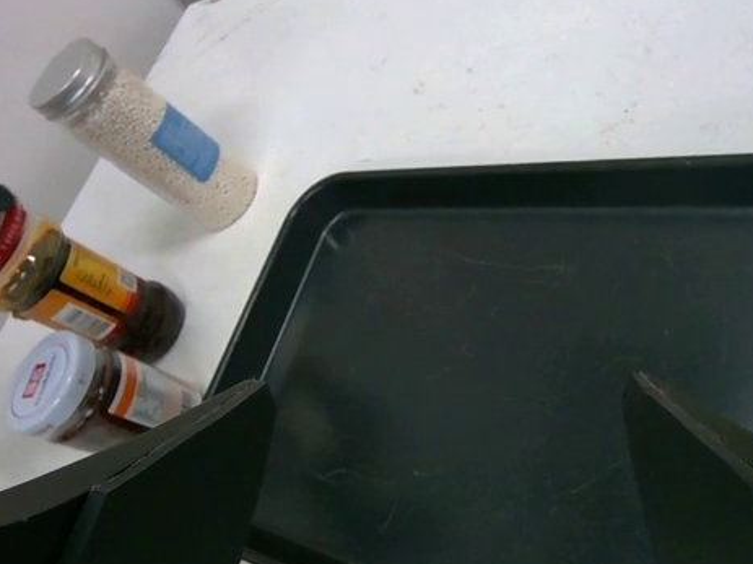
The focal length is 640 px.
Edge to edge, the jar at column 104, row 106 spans 56 mm.
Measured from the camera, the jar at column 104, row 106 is 408 mm away.
